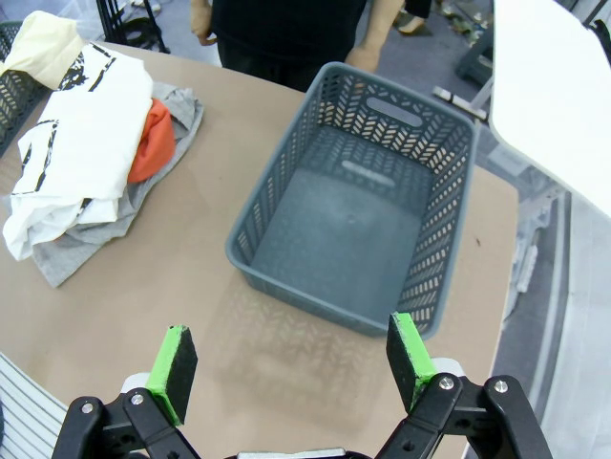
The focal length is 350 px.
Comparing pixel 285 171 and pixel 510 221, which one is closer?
pixel 285 171

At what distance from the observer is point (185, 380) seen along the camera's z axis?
0.368 ft

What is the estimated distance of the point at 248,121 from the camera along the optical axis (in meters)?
0.520

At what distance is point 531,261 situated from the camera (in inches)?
57.04

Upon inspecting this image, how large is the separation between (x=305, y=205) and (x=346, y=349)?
200 millimetres

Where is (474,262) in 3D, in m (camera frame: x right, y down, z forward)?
(0.252, 0.037, 0.477)

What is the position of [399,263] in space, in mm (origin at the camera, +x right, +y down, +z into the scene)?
(128, 35, 463)

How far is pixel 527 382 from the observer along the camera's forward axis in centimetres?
131.4

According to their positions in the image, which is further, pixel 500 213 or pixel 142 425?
pixel 500 213

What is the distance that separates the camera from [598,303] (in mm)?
1171

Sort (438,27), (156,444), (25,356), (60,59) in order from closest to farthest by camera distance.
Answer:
(156,444), (25,356), (60,59), (438,27)

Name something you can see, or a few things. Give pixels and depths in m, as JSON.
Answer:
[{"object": "limp white shirt", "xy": [67, 125], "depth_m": 0.355}]

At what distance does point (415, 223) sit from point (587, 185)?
0.499 m

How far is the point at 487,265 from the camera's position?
1.569ft

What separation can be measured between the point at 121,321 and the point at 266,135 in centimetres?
34.1

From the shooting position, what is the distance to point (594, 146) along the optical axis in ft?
2.122

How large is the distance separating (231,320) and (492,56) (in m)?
2.198

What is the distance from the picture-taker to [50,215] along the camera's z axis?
34.5cm
